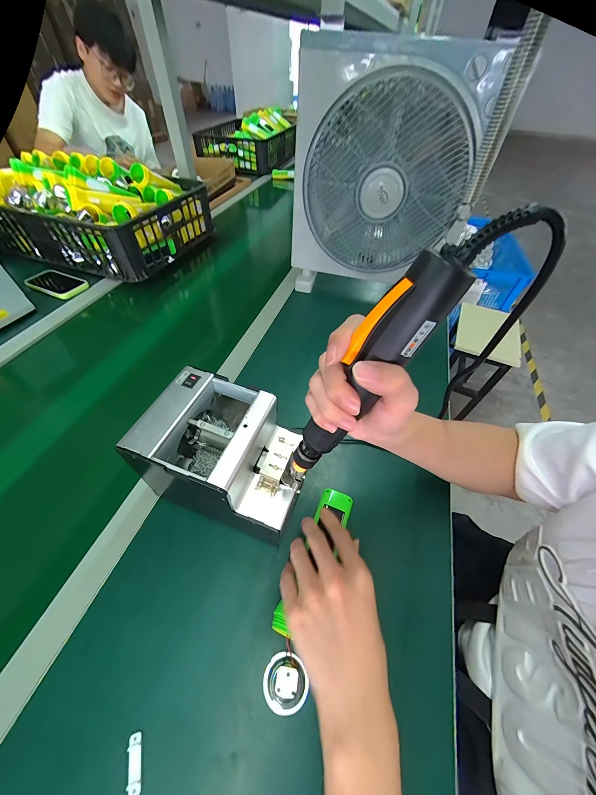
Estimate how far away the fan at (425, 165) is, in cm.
55.7
